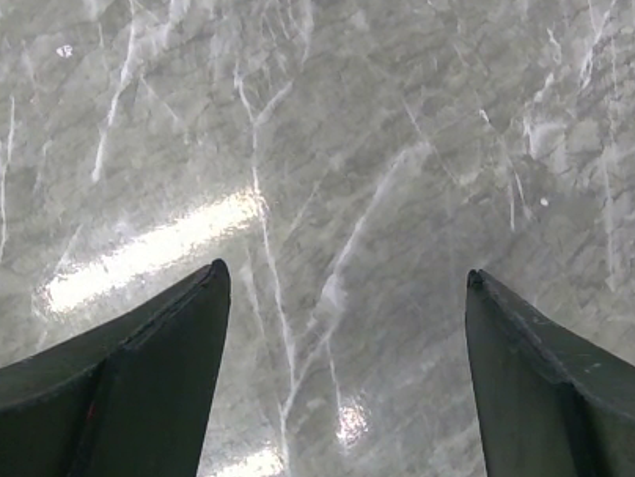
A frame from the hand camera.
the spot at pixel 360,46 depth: 31.5 cm.
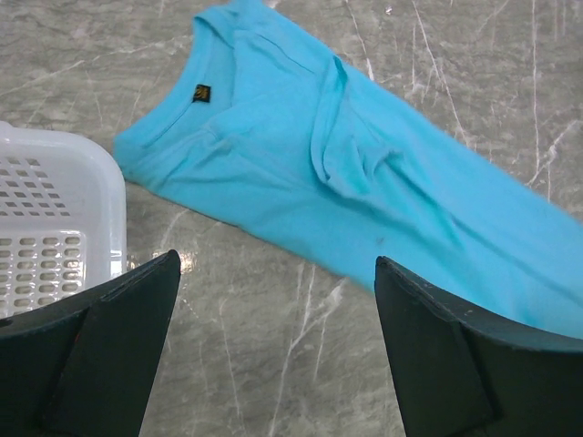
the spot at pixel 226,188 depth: 33.7 cm.
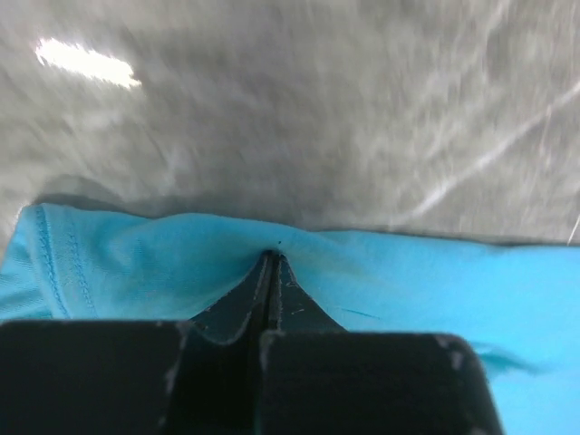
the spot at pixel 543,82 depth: 15.9 cm.
